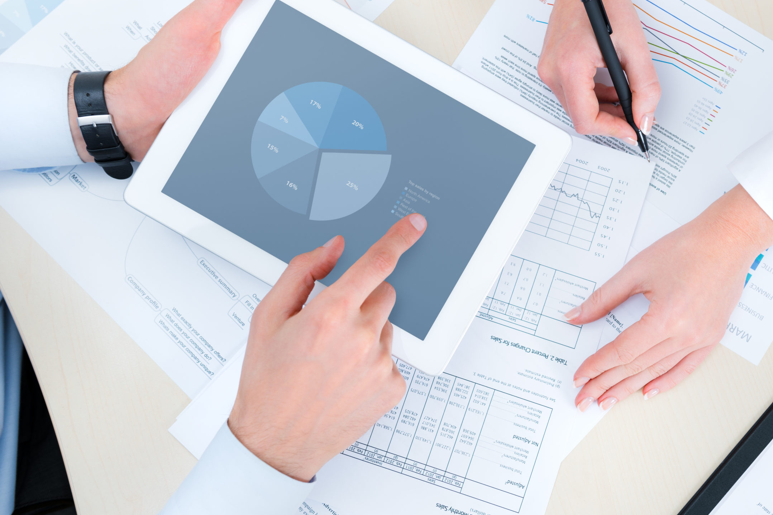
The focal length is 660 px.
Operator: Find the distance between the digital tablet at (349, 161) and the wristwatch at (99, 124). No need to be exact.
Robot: I'd say 171 mm.
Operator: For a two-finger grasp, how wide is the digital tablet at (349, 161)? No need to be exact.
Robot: The digital tablet at (349, 161): about 163 mm.
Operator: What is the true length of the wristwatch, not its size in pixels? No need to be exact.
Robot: 73 mm, roughly.
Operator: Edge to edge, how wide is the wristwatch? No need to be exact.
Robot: Approximately 22 mm.
